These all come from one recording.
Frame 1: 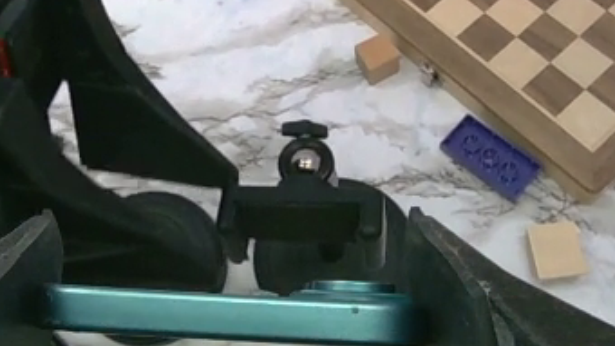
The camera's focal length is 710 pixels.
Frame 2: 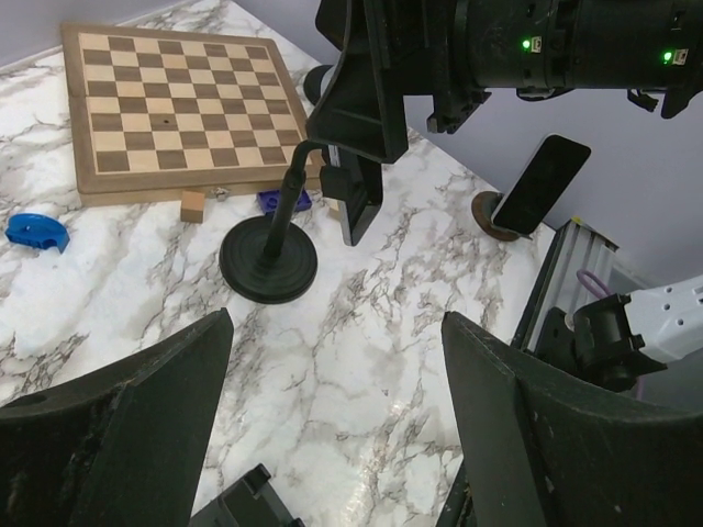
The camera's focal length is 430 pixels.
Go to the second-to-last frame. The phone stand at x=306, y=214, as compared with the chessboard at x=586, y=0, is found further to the left in the image.
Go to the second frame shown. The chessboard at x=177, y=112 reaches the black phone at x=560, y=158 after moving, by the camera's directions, 48.9 centimeters to the right, 5.6 centimeters down and 0.8 centimeters forward.
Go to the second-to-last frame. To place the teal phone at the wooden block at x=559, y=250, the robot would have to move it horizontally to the right in the image.
